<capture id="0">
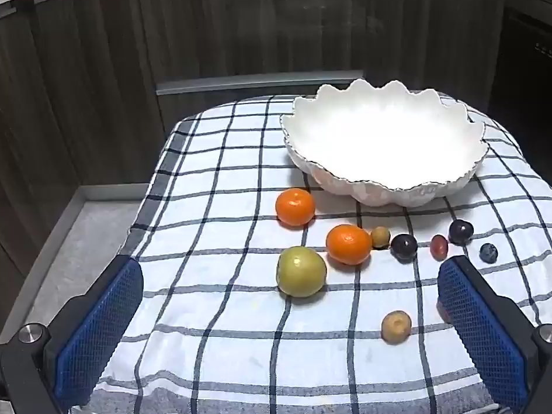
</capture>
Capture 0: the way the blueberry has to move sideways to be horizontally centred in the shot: left.
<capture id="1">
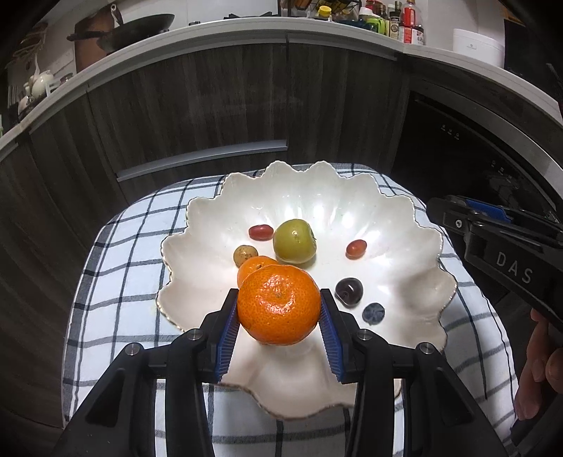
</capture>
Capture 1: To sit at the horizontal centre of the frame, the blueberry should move left.
